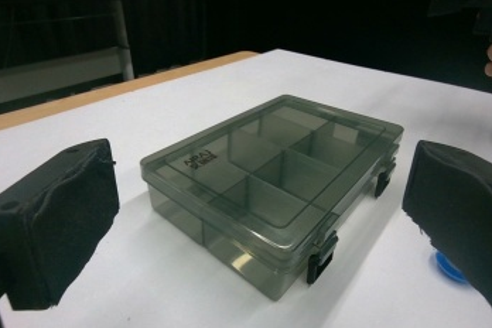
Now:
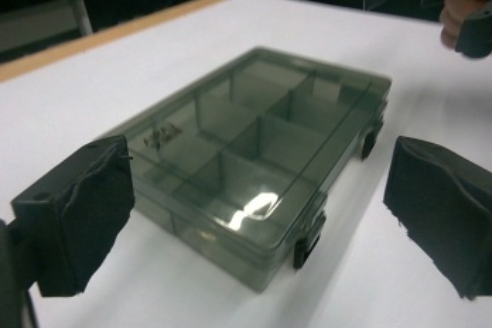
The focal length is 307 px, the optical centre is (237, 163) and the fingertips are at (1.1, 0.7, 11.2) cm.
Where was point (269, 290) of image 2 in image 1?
[283, 300]
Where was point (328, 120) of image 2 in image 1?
[344, 157]
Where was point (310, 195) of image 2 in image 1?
[323, 215]
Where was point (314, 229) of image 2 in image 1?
[327, 245]
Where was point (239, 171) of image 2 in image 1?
[263, 191]
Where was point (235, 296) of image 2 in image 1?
[252, 302]
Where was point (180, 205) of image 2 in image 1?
[213, 213]
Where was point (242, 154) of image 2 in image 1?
[266, 179]
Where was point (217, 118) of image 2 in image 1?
[246, 149]
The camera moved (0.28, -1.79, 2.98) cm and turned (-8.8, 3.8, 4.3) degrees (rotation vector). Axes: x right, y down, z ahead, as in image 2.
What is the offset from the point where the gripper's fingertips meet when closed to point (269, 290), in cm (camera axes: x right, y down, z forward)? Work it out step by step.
Same point in image 1: (283, 300)
Lens distortion: small
Without the rotation = (283, 300) rotated by (8.8, -3.8, -4.3) degrees = (268, 243)
Shift in y = 243 - 290 = -47 px
Pixels from centre = 243 - 163 = 80 px
Depth = (focal length * move down - pixels from centre * move ahead) / shift = (307 * (-1.79) - 80 * 2.98) / (-47) = (-549.53 - 238.4) / (-47) = -787.93 / (-47) = 16.8 cm
Right of the camera = (x - centre x) * depth / focal length = (269 - 237) * 16.8 / 307 = 1.8 cm
Down from the camera = (y - centre y) * depth / focal length = (290 - 163) * 16.8 / 307 = 6.9 cm
From the fingertips = (right, down, depth) - fingertips = (1.8, 6.9, 16.8) - (1.1, 0.7, 11.2) = (0.7, 6.2, 5.6) cm
Between the fingers? no
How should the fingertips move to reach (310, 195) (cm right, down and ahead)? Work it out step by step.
Same point in image 1: (323, 215)
Lens distortion: small
Without the rotation = (323, 215) rotated by (8.8, -3.8, -4.3) degrees = (302, 161)
Shift in y = 161 - 195 = -34 px
Pixels from centre = 161 - 163 = -2 px
Depth = (focal length * move down - pixels from centre * move ahead) / shift = (307 * (-1.79) - (-2) * 2.98) / (-34) = (-549.53 - (-5.96)) / (-34) = -543.57 / (-34) = 16.0 cm
Right of the camera = (x - centre x) * depth / focal length = (310 - 237) * 16.0 / 307 = 3.8 cm
Down from the camera = (y - centre y) * depth / focal length = (195 - 163) * 16.0 / 307 = 1.7 cm
From the fingertips = (right, down, depth) - fingertips = (3.8, 1.7, 16.0) - (1.1, 0.7, 11.2) = (2.7, 1.0, 4.8) cm
Between the fingers? no
